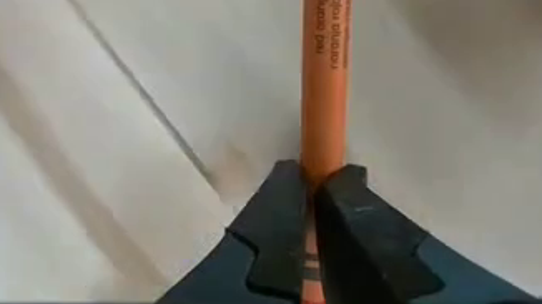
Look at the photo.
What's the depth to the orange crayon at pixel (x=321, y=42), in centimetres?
approximately 9 cm
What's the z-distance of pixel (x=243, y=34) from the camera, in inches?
approximately 7 in
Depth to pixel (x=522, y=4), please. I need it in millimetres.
approximately 180 mm
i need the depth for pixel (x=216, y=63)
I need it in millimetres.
approximately 182 mm
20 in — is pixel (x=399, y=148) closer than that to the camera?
yep
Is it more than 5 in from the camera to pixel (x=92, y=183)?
yep
